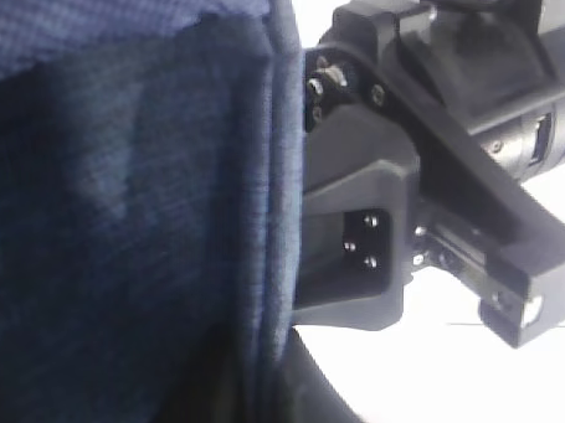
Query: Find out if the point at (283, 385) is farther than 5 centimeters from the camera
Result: Yes
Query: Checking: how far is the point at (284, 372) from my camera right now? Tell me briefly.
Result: I'd estimate 9.7 centimeters.
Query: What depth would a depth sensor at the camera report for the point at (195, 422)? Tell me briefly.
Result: 8.3 centimeters or so.
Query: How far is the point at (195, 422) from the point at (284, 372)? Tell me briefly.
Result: Approximately 1.9 centimeters.
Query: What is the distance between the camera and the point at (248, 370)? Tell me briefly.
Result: 10.0 centimeters or so.
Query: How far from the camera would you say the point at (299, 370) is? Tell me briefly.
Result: Looks like 10.0 centimeters.
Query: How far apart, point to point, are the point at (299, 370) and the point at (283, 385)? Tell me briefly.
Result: Best guess: 0.7 centimeters.
